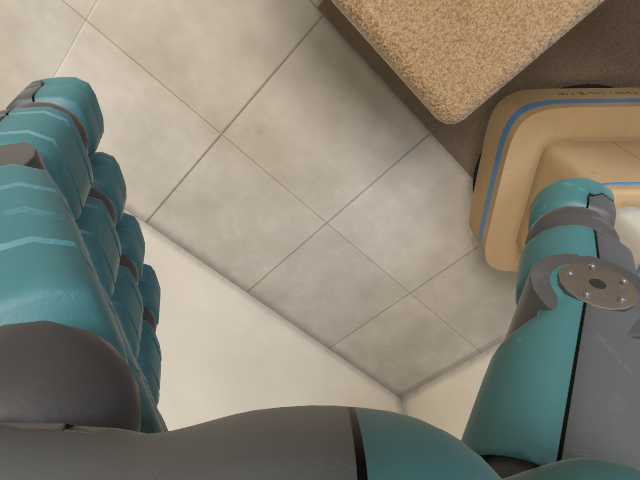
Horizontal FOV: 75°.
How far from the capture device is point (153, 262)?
1378 millimetres

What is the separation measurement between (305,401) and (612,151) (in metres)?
1.200

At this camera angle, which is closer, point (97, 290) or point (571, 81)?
point (97, 290)

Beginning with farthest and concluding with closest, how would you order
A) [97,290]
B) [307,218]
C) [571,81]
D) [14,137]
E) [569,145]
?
[307,218] → [571,81] → [569,145] → [14,137] → [97,290]

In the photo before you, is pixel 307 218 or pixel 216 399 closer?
pixel 216 399

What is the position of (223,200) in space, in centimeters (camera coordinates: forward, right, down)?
(140.5, -32.6, -13.3)

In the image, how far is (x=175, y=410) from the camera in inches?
43.86

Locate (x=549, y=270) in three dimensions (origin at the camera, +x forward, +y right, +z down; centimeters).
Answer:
(11.6, 6.4, 0.8)

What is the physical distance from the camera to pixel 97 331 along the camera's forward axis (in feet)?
0.198

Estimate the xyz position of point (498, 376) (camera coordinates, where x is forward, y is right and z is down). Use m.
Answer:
(0.096, 0.041, 0.031)

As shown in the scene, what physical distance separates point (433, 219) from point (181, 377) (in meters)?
0.939

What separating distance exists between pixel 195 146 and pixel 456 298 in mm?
1102

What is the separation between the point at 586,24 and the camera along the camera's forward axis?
1.075 metres

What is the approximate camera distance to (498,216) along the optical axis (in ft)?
3.871

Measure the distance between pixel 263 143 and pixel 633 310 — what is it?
125.3 cm

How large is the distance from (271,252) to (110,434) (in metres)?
1.485

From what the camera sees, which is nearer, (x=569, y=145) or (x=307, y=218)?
(x=569, y=145)

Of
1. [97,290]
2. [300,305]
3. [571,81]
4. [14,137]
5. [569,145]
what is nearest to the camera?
[97,290]

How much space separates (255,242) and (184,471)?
1482 mm

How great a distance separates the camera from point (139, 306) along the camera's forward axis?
0.504 ft

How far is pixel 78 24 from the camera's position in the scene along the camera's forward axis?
1117 mm

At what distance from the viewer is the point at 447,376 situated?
72.45 inches

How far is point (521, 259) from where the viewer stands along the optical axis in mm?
141
